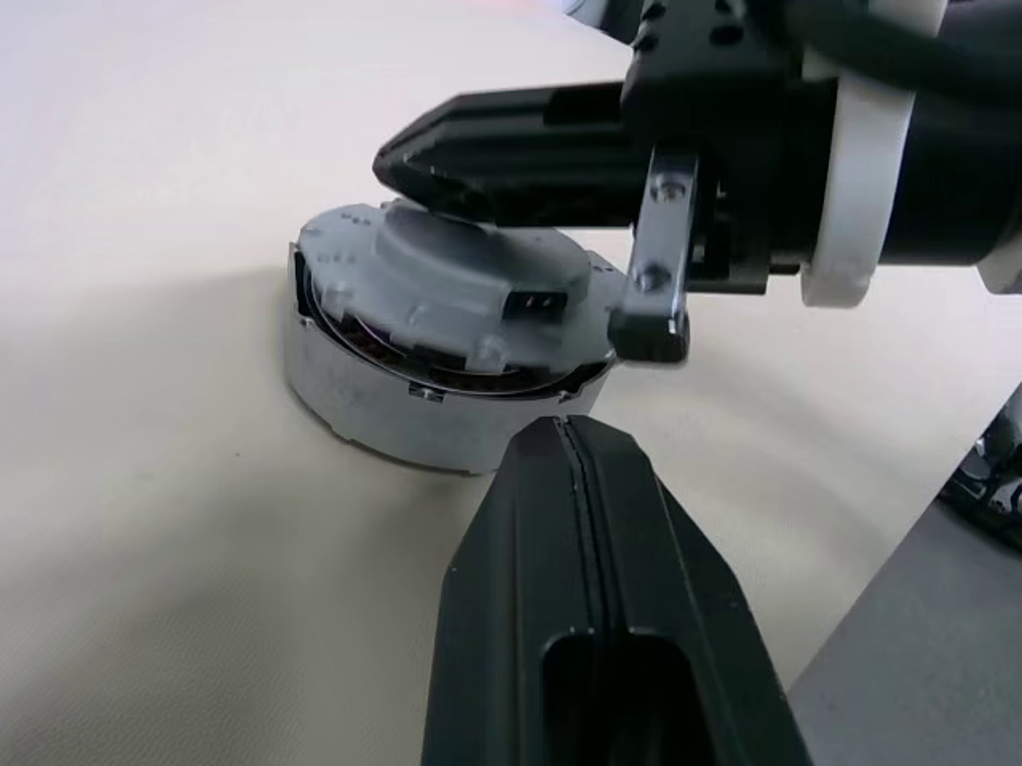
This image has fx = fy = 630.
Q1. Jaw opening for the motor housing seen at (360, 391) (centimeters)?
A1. 7.7cm

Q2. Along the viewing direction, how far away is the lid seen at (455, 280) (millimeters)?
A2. 147mm

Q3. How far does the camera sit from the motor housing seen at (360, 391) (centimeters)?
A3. 14.8cm

